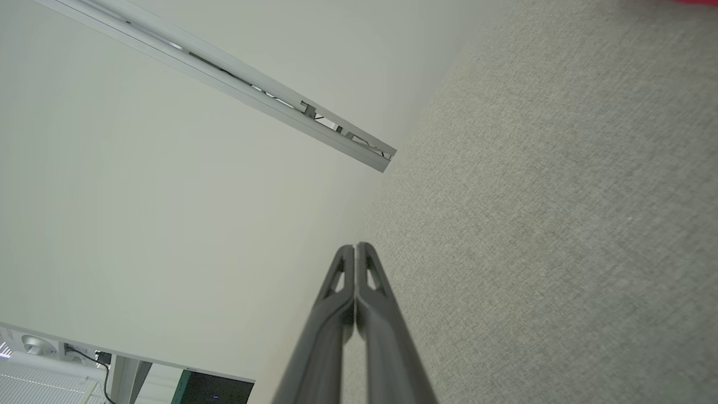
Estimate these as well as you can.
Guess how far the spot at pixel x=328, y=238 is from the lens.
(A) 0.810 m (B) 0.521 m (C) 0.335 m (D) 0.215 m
A
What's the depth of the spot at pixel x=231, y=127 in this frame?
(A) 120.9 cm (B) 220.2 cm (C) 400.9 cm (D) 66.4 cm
D
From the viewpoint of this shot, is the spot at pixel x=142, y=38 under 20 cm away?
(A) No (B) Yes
A
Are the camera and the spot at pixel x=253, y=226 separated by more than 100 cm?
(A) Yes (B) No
B
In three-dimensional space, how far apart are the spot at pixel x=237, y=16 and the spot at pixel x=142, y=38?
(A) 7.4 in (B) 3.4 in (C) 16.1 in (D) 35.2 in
A
